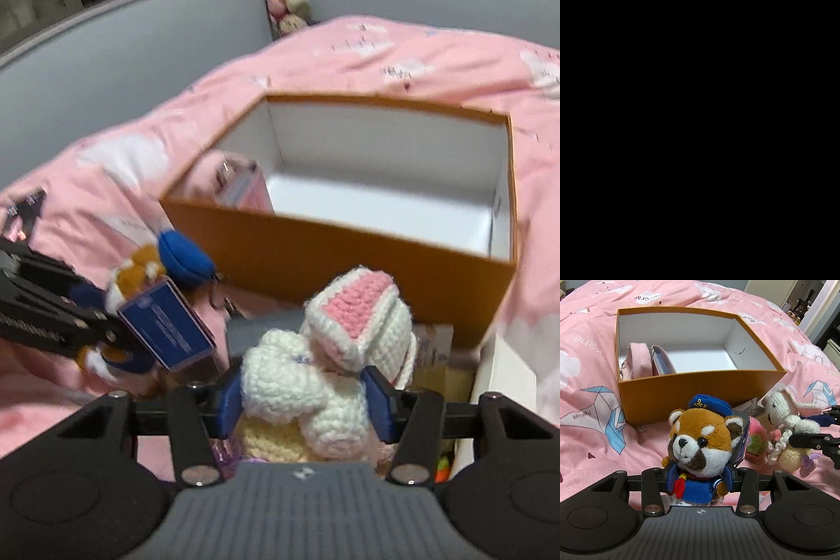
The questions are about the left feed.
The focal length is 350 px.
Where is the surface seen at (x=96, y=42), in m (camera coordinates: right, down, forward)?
(-0.830, -1.039, 1.166)

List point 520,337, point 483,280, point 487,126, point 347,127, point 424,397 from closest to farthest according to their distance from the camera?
1. point 424,397
2. point 483,280
3. point 520,337
4. point 487,126
5. point 347,127

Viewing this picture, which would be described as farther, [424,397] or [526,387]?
[526,387]

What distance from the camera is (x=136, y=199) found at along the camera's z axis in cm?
37.5

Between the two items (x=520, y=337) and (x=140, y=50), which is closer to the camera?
(x=520, y=337)

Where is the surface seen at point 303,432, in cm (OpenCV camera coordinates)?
(0.8, 5.4, 12.0)

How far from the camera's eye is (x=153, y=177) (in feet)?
1.260

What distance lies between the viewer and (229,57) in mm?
1823

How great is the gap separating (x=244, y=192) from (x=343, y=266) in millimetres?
122

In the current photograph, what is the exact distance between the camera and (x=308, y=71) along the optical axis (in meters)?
0.685

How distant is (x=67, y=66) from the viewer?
1.109 metres

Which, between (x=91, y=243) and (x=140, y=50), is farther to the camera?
(x=140, y=50)

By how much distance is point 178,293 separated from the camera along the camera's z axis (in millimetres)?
205

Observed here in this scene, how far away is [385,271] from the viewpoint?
0.811ft

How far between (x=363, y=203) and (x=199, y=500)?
402 mm

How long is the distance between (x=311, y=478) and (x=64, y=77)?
1.667 m

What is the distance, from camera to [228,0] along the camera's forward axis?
1.618m

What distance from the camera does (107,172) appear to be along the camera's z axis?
0.376 metres

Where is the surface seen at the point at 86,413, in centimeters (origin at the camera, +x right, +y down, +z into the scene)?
(-5.0, 3.3, 7.6)

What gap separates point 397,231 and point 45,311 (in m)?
0.341

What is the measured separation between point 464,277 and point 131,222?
330 millimetres

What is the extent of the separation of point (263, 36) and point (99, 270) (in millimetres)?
2266

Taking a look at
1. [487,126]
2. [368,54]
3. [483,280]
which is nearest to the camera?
[483,280]
